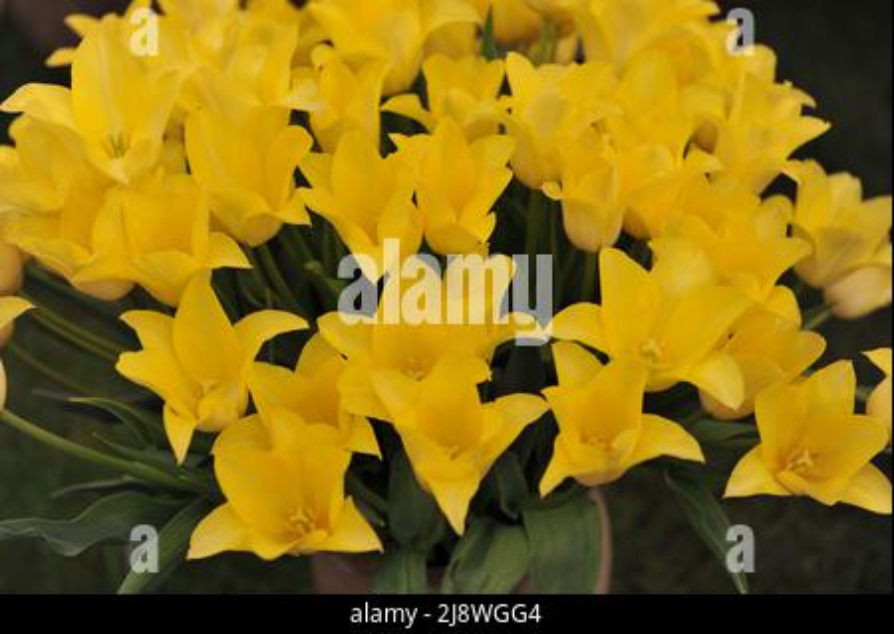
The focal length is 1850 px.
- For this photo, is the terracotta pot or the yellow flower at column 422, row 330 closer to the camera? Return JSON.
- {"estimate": "yellow flower"}
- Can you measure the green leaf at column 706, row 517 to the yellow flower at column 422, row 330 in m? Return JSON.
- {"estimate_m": 0.222}
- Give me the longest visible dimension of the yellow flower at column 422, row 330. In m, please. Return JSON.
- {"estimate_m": 0.111}
